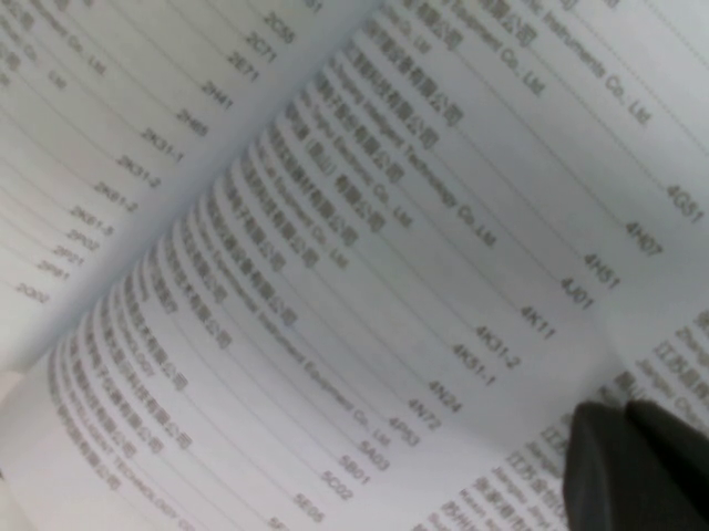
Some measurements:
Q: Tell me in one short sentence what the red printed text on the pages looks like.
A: The printed text isn't red; it is dark gray or black.
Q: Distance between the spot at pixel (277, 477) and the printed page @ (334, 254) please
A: 1.8in.
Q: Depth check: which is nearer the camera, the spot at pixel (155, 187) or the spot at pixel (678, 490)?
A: The spot at pixel (678, 490).
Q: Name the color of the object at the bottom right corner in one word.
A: Black
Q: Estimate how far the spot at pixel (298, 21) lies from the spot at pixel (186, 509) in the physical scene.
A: 4.0in.
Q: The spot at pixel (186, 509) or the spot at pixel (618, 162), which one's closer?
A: The spot at pixel (618, 162).
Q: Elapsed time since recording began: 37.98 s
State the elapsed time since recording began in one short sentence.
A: The elapsed time since recording began is 37.98 s.
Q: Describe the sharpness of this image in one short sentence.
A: The image is rather soft and slightly blurry, especially toward the edges.
